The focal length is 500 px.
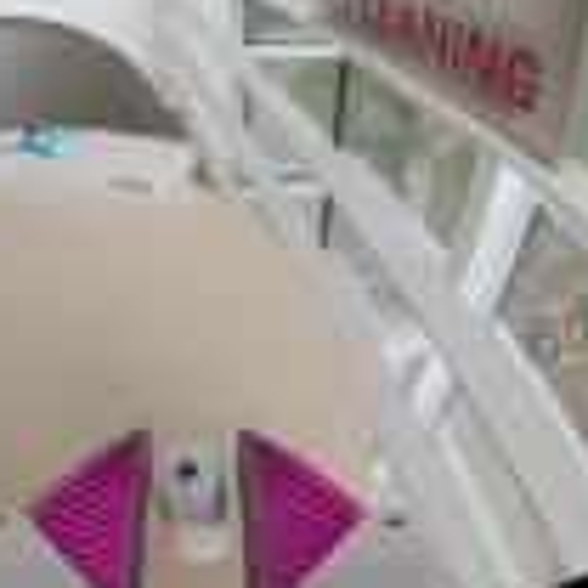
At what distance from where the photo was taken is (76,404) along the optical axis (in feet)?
0.760

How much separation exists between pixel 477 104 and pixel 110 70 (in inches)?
32.51

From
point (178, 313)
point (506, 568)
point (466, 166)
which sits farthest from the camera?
point (466, 166)

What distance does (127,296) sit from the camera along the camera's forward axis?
0.966 feet

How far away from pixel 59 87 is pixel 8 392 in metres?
0.874

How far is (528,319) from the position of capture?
5.482ft

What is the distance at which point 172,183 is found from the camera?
0.386 meters

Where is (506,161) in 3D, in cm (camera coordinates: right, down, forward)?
(14.0, -8.0, 29.1)

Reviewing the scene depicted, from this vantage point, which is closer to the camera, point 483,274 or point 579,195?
point 579,195

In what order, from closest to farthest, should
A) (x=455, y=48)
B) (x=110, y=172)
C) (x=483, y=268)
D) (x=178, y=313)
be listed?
1. (x=178, y=313)
2. (x=455, y=48)
3. (x=110, y=172)
4. (x=483, y=268)

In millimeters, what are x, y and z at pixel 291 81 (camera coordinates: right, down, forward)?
(17, -1175, 2597)

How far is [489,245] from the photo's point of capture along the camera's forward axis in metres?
1.479

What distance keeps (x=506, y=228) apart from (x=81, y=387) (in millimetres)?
1488

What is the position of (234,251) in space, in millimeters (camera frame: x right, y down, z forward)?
(-40, -29, 338)

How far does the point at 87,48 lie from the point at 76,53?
2.7 centimetres

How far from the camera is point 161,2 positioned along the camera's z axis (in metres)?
1.809

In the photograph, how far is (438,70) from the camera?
0.359 meters

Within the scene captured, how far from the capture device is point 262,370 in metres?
0.265

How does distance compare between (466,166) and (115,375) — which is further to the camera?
(466,166)

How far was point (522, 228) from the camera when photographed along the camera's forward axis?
1.506 m

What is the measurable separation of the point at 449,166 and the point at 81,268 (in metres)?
1.847

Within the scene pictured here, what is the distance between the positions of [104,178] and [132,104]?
59.9cm
